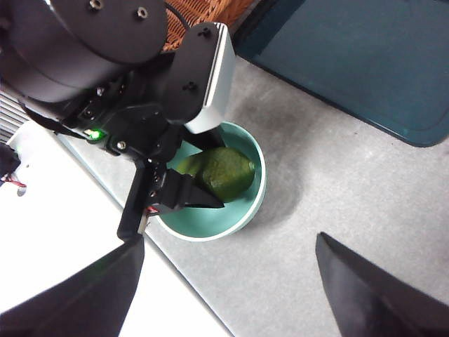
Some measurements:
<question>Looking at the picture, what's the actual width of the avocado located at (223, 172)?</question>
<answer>~0.058 meters</answer>
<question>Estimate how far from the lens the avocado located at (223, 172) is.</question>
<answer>~0.277 meters</answer>
